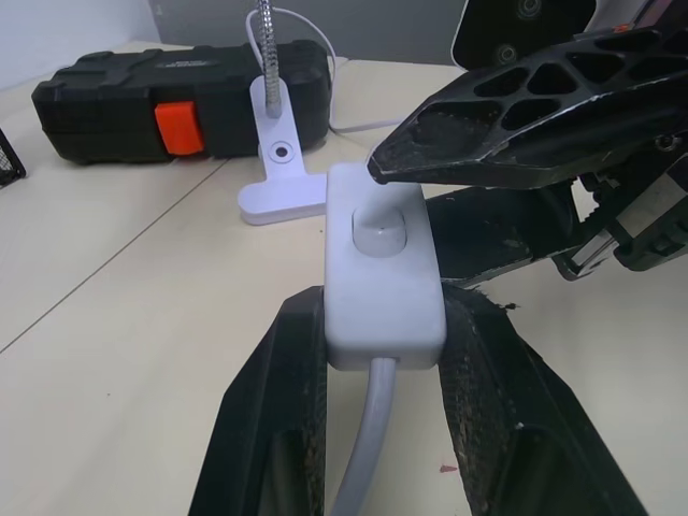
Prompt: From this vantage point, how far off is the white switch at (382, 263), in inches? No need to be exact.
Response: 4 in

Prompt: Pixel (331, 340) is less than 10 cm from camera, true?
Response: yes

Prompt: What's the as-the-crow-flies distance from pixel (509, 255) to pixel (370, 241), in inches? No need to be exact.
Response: 2 in

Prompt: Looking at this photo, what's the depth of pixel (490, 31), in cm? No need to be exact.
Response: 13 cm

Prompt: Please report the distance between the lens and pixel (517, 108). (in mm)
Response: 74 mm

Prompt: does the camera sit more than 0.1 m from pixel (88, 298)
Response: yes

